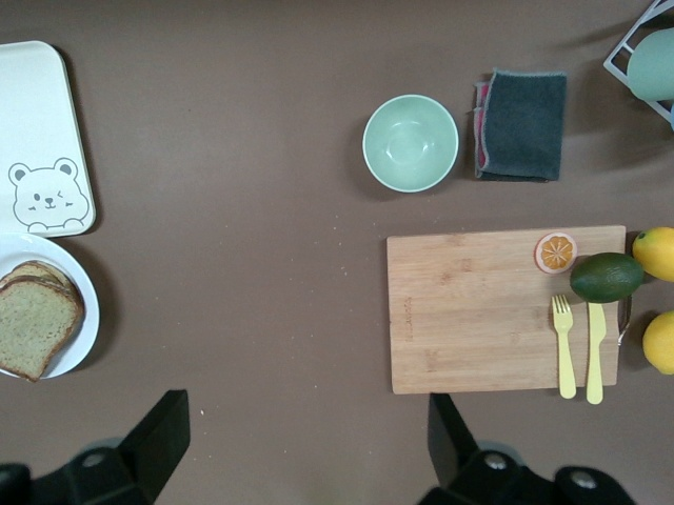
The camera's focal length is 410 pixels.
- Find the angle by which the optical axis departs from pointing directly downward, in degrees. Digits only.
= 10
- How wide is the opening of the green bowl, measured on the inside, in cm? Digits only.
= 11.0
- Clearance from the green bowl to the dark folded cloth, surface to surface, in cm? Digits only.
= 2.8
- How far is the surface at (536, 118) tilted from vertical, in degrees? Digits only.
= 83
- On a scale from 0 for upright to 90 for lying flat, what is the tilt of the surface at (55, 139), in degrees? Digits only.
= 89
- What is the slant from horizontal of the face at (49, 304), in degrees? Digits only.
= 17
